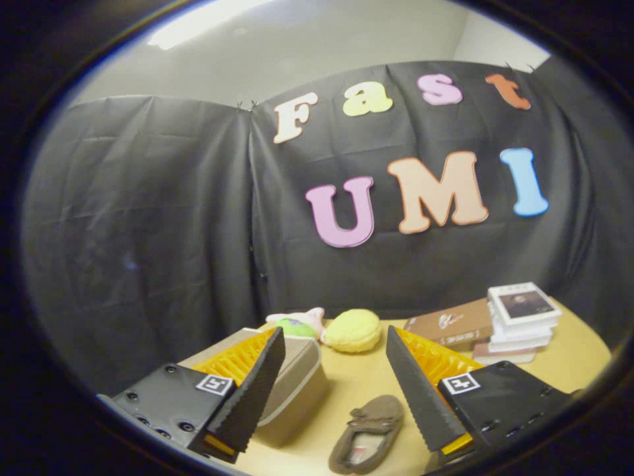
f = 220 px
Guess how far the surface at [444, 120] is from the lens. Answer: The camera is 25.7 inches from the surface at [444, 120].
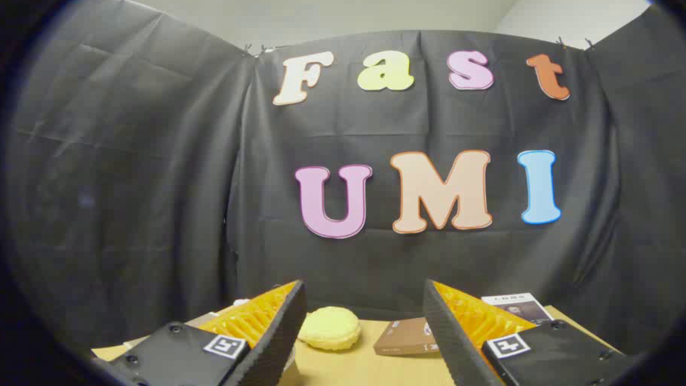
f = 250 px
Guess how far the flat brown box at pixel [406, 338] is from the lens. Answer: The camera is 19.8 inches from the flat brown box at pixel [406, 338].
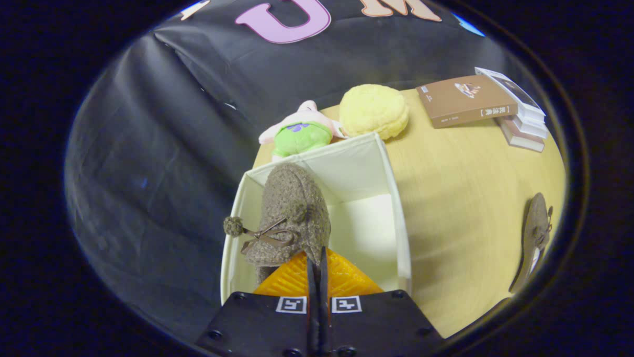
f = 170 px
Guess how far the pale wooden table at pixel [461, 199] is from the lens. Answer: The camera is 8.7 inches from the pale wooden table at pixel [461, 199].
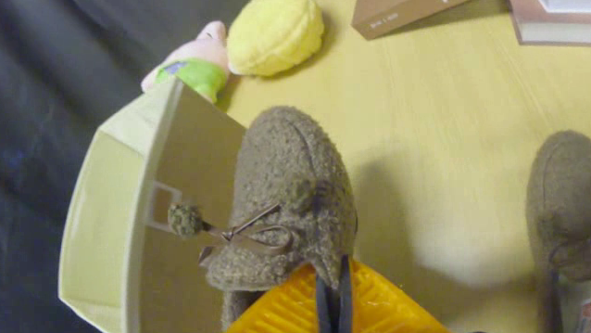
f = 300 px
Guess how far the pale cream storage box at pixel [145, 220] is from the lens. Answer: The camera is 8.0 inches from the pale cream storage box at pixel [145, 220].
